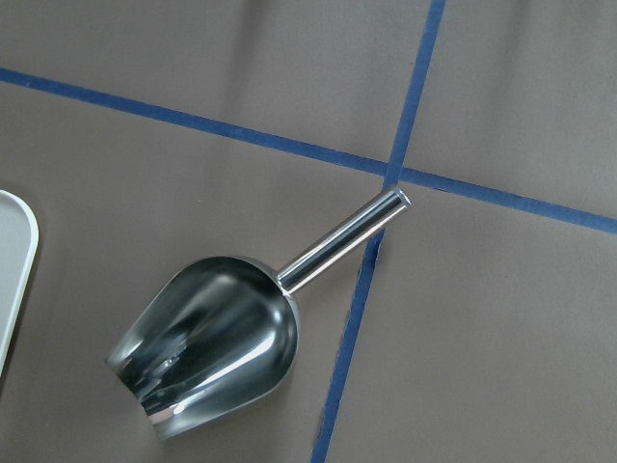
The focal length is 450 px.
Seen from the camera, the spot at pixel <156, 447> lies at a depth of 33 centimeters.
The distance from the spot at pixel <530, 72> to the spot at pixel <410, 26> is 9 centimeters.
From where the picture was taken, the spot at pixel <523, 122> is about 32 centimeters away.
The spot at pixel <37, 282> lies at roughly 34 centimeters from the camera.
The camera sees the spot at pixel <167, 184> at a depth of 33 centimeters.
